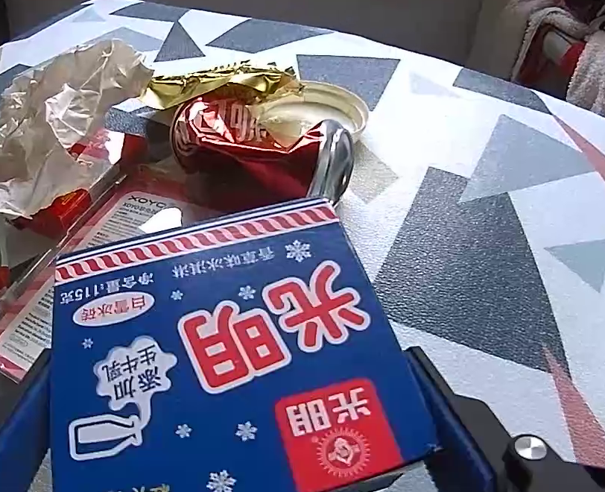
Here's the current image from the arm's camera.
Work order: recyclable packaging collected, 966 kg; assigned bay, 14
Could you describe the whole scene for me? A blue box with red and white Chinese lettering and snowflakes is at the front, near the dark parts of a gripper. Behind it are a crushed red can, gold foil, a crumpled pale wrapper and some red and white packaging. Everything is on a table surface covered in grey, white and reddish geometric shapes.
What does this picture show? It shows a blue printed box in front of a crushed can and crumpled wrappers on a geometric-patterned table.
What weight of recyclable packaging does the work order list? The work order lists 966 kg of recyclable packaging.
Please report the distance between the lens and the crushed red can @ (255, 144). Roughly is fine. Tell me briefly. Estimated at 226 mm.
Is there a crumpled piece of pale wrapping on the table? Yes, on the left.
Estimate, in the real 3D scene, the distance from the gold foil wrapper @ (226, 85) to the crushed red can @ (255, 144). Roughly is fine. Tell me briefly. Somewhere around 54 mm.
Please verify whether the lens is less than 140 mm from the gold foil wrapper @ (226, 85). Answer yes or no. no
What's the camera depth reading for the blue carton @ (226, 376)? Roughly is fine. Answer in a sentence. That's 95 mm.
